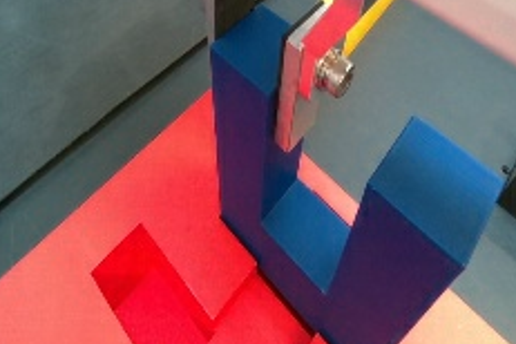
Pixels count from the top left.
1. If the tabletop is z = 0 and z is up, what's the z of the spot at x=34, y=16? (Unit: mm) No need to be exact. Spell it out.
sixty-seven millimetres
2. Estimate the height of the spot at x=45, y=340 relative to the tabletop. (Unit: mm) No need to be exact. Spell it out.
fifty-four millimetres
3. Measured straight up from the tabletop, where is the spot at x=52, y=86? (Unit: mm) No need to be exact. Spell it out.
thirty-six millimetres
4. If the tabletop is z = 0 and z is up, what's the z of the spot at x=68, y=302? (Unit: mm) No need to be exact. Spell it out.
fifty-four millimetres
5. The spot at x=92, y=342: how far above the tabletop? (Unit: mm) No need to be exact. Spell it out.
fifty-four millimetres
